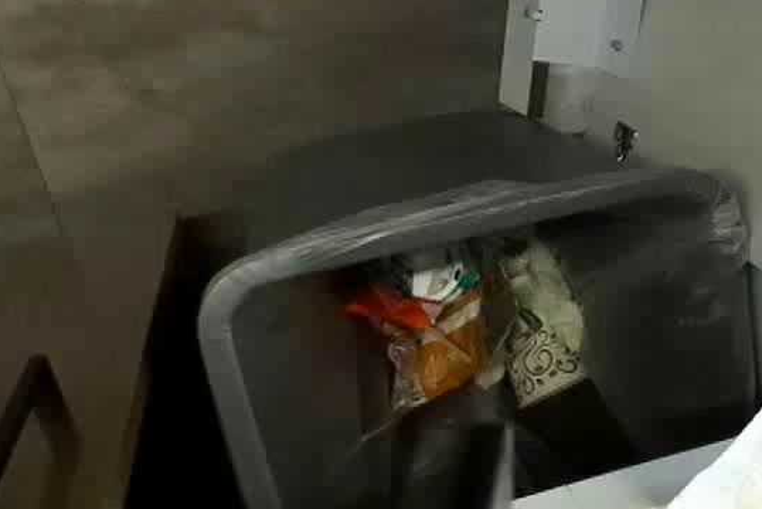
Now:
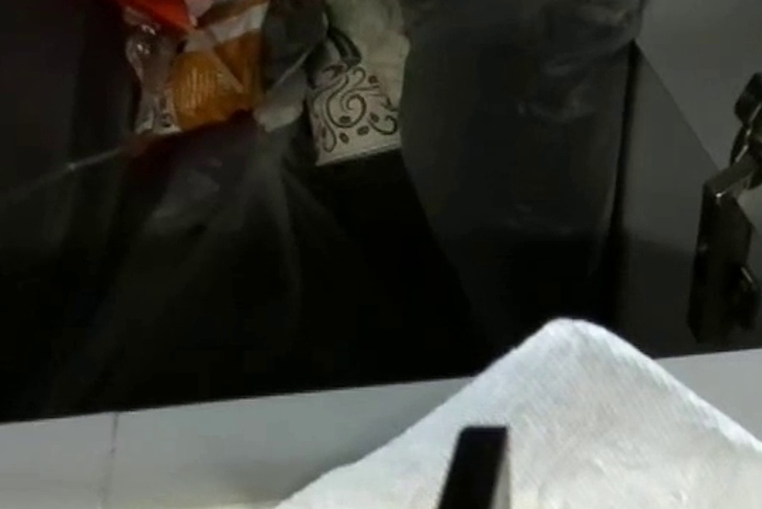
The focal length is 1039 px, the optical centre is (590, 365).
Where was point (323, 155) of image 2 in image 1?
[525, 398]
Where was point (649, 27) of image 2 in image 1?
[756, 250]
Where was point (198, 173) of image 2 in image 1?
[439, 430]
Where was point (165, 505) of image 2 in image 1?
out of view
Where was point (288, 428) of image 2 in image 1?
[657, 474]
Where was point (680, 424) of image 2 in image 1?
out of view
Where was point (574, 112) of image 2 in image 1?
[717, 316]
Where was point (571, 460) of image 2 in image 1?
out of view
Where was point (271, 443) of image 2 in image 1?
[652, 482]
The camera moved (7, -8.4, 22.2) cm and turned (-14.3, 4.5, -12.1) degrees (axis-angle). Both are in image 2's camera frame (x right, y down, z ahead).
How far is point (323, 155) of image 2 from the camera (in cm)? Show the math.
Match in image 1: (525, 398)
Lens distortion: small
With the camera's turn undone = (525, 398) rotated by (14.3, -4.5, 12.1) degrees = (462, 112)
Parallax in x = 462 - 323 = 139 px
Pixels from centre = 462 - 590 = -128 px
Depth = (focal length × move right - pixels from centre × move ahead) / parallax = (1039 × 7 - (-128) × 22.2) / 139 = (7273 - (-2841.6)) / 139 = 10114.6 / 139 = 72.8 cm
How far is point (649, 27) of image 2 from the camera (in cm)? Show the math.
Match in image 1: (756, 250)
Lens distortion: small
With the camera's turn undone = (756, 250) rotated by (14.3, -4.5, 12.1) degrees = (730, 10)
Parallax in x = 730 - 649 = 81 px
Pixels from centre = 730 - 590 = 140 px
Depth = (focal length × move right - pixels from centre × move ahead) / parallax = (1039 × 7 - 140 × 22.2) / 81 = (7273 - 3108) / 81 = 4165 / 81 = 51.4 cm
